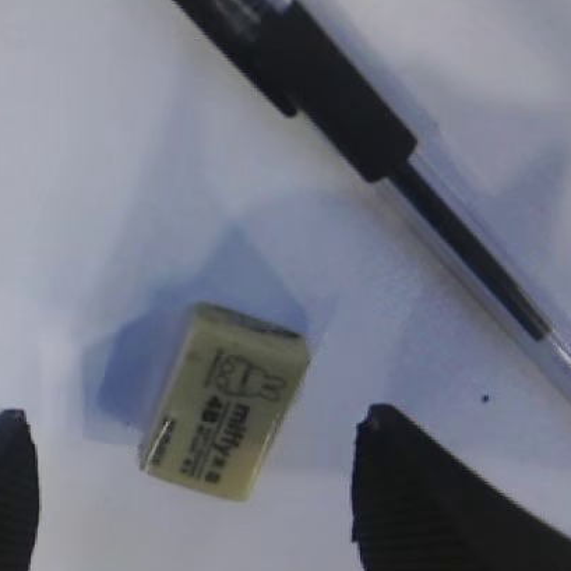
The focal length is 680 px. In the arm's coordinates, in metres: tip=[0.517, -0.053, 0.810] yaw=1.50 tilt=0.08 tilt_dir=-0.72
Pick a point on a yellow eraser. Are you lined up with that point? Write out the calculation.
Yellow eraser: at (239, 369)
Going straight down, the gripper lands at: (190, 418)
Error right in the picture ≈ 0.008 m
Error up in the picture ≈ 0.011 m
Picture right, in the arm's axes = (cos(yaw), sin(yaw)) = (cos(1.50), sin(1.50)) = (0.071, 0.997)
Picture up, in the arm's axes = (-sin(yaw), cos(yaw)) = (-0.997, 0.071)
Move = error right × picture right + error up × picture up = 0.008 × (0.071, 0.997) + 0.011 × (-0.997, 0.071) = (-0.010, 0.009) m
Goal = tip + move = (0.517, -0.053) + (-0.010, 0.009) = (0.507, -0.044) m
Distance to move = √((-0.010)² + 0.009²) = 0.013 m
Lined up (within 0.02 m)? 0.013 < 0.02, so yes
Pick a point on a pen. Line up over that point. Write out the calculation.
Pen: at (254, 20)
Going straight down, the gripper lands at: (190, 418)
Error right in the picture ≈ 0.008 m
Error up in the picture ≈ 0.066 m
Picture right, in the arm's axes = (cos(yaw), sin(yaw)) = (cos(1.50), sin(1.50)) = (0.071, 0.997)
Picture up, in the arm's axes = (-sin(yaw), cos(yaw)) = (-0.997, 0.071)
Move = error right × picture right + error up × picture up = 0.008 × (0.071, 0.997) + 0.066 × (-0.997, 0.071) = (-0.065, 0.013) m
Goal = tip + move = (0.517, -0.053) + (-0.065, 0.013) = (0.452, -0.040) m
Distance to move = √((-0.065)² + 0.013²) = 0.066 m
Lined up already (within 0.02 m)? 0.066 ≥ 0.02, so no
